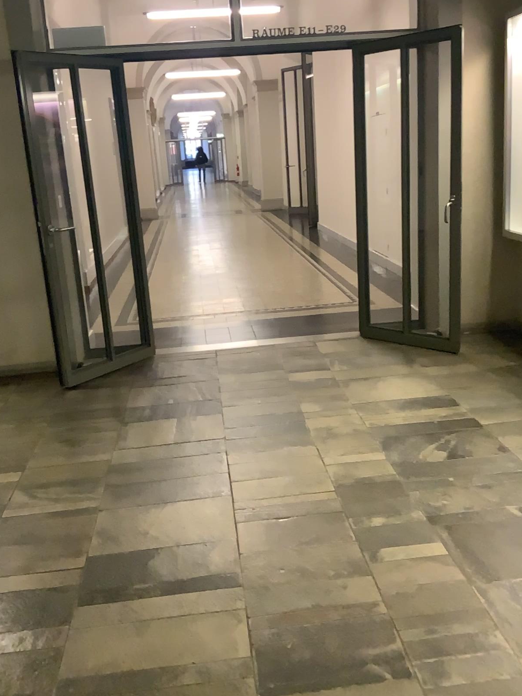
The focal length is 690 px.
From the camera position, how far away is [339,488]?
10.0 feet

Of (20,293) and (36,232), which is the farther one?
(20,293)

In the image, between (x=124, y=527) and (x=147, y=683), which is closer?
(x=147, y=683)

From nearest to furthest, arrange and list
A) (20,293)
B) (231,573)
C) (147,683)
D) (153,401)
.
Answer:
(147,683) < (231,573) < (153,401) < (20,293)

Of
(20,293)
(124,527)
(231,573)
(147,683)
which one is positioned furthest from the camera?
(20,293)

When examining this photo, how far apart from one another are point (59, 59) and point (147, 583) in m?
3.27

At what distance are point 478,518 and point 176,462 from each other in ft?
4.69

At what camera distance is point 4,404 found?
14.4ft

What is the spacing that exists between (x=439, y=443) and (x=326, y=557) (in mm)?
1114

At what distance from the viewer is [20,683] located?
2066 millimetres

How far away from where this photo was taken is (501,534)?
8.67ft

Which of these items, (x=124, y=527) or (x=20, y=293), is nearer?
(x=124, y=527)

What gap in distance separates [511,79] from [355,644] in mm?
3839

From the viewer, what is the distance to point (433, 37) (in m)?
4.74

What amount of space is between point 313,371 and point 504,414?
130 cm

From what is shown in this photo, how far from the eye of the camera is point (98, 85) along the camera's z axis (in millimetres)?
4519

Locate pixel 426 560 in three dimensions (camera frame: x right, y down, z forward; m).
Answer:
(0.59, 0.76, 2.52)

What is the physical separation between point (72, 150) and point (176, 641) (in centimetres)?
328

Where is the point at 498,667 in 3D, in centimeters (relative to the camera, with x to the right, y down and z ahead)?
(67, 91, 202)

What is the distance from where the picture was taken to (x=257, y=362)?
483 cm

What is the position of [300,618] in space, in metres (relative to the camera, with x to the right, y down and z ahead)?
(0.13, 0.87, 2.27)

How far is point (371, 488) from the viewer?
3043 mm

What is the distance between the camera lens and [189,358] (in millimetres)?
4989
